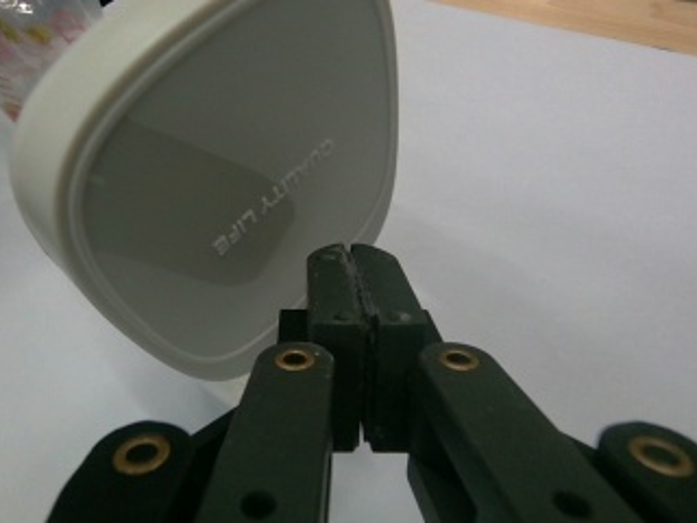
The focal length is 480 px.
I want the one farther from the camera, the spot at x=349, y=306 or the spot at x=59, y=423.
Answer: The spot at x=59, y=423.
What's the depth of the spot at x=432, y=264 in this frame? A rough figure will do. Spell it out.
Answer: Twenty-four centimetres.
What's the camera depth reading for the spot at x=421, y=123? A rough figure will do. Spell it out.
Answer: Thirty-one centimetres.
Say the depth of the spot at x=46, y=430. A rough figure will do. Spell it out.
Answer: Twenty-two centimetres.
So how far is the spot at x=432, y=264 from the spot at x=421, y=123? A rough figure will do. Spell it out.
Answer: Eleven centimetres.
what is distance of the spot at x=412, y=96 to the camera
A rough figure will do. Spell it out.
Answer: Thirty-three centimetres.
